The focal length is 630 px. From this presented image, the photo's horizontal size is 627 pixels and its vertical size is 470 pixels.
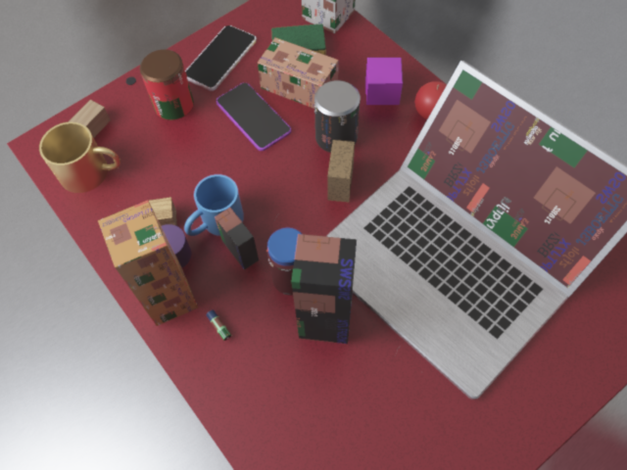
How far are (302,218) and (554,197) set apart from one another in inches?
15.18

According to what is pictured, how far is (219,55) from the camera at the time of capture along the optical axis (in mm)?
1206

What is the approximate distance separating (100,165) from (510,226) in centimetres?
68.0

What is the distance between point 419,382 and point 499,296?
18.0 centimetres

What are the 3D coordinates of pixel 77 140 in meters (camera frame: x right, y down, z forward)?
(-0.411, -0.165, 1.081)

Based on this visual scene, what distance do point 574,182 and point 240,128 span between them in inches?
21.89

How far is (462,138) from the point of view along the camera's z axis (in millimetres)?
988

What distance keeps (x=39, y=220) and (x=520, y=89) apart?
63.27 inches

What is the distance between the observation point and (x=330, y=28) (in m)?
1.23

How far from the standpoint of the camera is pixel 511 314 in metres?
0.94

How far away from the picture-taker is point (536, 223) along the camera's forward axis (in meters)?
0.95

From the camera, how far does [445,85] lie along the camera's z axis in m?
1.09

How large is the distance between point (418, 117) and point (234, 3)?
1.46 metres

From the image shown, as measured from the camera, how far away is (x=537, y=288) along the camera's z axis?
96.2cm

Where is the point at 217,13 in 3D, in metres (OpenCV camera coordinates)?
(-0.355, -0.823, 2.321)

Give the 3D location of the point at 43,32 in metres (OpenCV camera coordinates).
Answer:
(-1.005, -0.753, 2.300)

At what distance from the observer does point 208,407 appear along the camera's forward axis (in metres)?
0.90

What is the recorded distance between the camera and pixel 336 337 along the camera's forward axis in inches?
36.15
